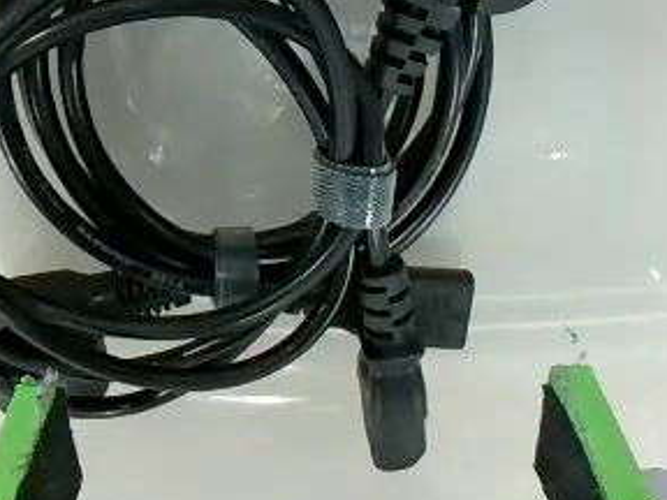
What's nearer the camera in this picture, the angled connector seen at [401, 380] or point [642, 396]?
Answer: angled connector seen at [401, 380]
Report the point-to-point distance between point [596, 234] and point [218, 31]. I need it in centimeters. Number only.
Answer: 13.1
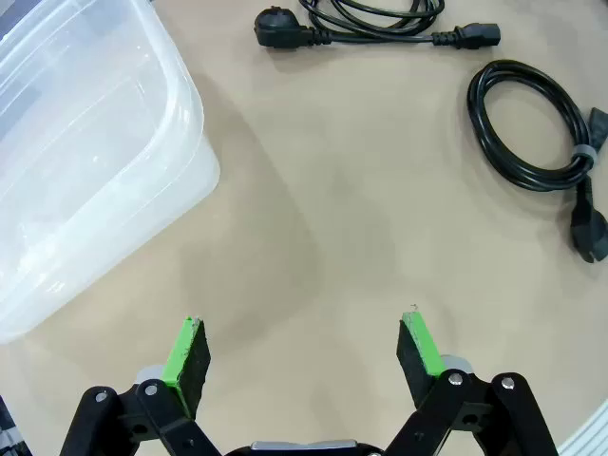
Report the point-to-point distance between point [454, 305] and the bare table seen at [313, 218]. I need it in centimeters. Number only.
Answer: 12.1
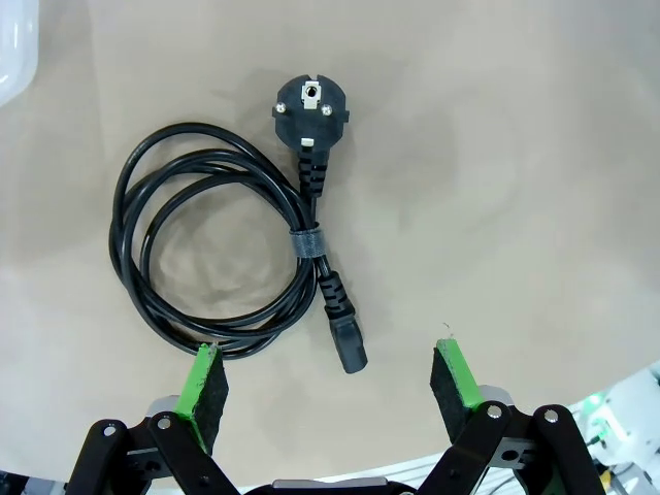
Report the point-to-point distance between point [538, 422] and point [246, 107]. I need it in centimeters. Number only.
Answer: 19.1
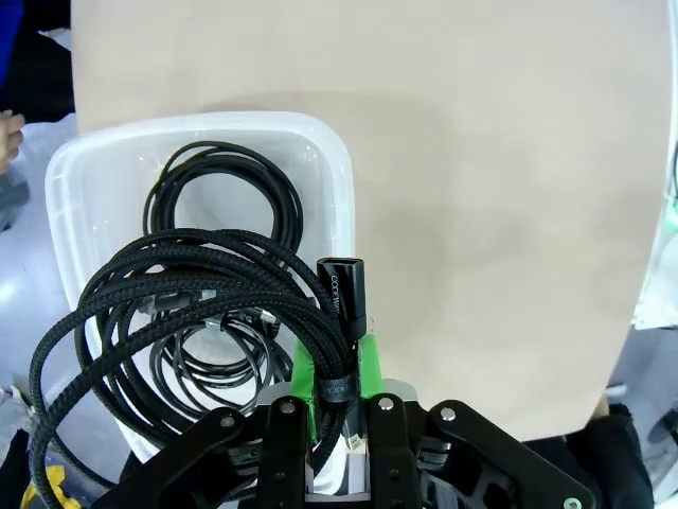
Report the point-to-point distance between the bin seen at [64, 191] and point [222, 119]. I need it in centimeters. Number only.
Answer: 13.2
